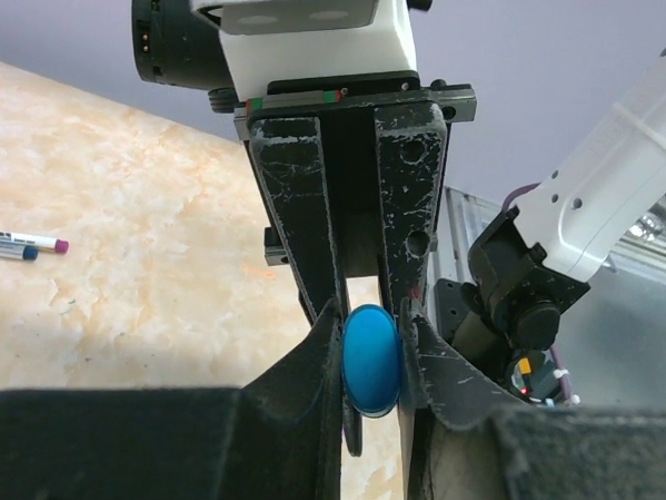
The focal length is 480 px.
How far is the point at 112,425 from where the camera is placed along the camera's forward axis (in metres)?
0.034

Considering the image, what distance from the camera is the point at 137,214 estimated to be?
468mm

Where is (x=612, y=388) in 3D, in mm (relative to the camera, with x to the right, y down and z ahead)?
(297, 147, 485)

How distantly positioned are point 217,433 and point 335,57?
0.449ft

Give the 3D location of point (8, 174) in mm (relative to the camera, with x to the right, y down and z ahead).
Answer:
(-290, -68, 454)

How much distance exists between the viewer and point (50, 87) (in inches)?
22.65

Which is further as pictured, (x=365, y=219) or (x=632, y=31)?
(x=632, y=31)

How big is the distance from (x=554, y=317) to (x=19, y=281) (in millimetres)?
402

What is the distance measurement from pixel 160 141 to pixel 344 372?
20.26 inches

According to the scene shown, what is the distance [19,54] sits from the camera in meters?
0.639

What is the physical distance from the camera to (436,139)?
5.63 inches

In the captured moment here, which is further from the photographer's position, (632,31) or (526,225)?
(632,31)

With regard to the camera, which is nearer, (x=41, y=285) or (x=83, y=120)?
(x=41, y=285)

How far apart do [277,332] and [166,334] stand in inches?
3.44

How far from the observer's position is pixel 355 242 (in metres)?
0.198

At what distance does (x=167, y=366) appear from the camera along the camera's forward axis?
14.19 inches

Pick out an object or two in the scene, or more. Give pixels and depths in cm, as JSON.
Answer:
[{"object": "marbled table", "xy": [140, 247], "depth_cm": 43.7}, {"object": "blue cap", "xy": [370, 361], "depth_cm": 11.5}]

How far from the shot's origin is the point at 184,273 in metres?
0.430
